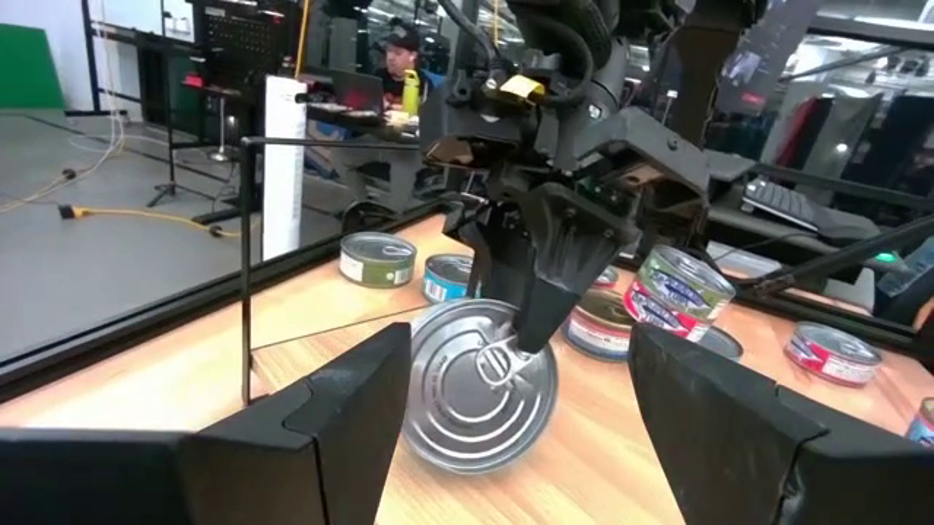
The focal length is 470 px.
Question: What's the fingertip-to-target distance if the target is the silver pull-tab lid near [475, 385]? A rough figure will do. Tell me briefly.
Answer: Around 13 centimeters to the silver pull-tab lid near [475, 385].

